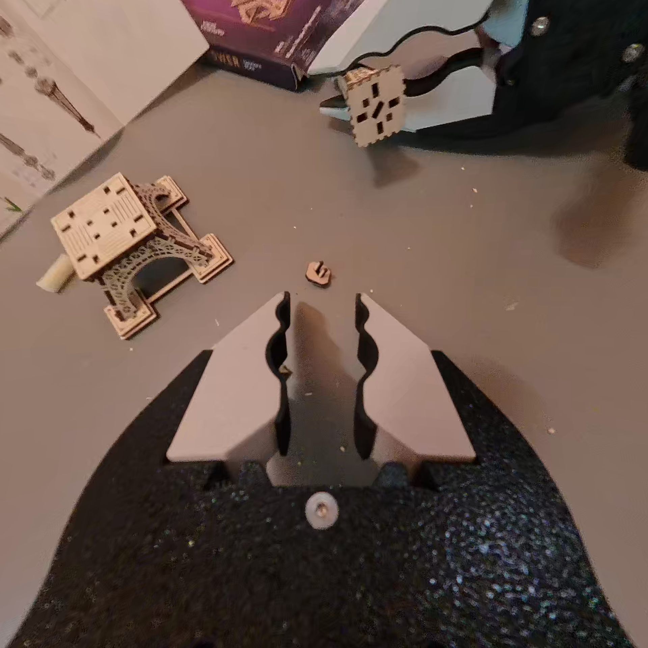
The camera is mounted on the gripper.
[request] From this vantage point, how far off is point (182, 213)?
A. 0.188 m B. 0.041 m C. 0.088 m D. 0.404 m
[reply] A. 0.188 m
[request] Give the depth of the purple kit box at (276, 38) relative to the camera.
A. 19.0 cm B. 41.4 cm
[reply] A. 19.0 cm
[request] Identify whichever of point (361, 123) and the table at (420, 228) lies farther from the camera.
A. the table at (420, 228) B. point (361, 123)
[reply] A. the table at (420, 228)
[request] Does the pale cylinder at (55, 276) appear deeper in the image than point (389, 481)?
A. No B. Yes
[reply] B. Yes
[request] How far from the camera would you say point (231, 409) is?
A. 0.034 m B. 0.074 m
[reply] B. 0.074 m
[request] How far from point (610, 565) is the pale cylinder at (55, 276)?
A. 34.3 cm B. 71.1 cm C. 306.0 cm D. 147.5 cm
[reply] A. 34.3 cm
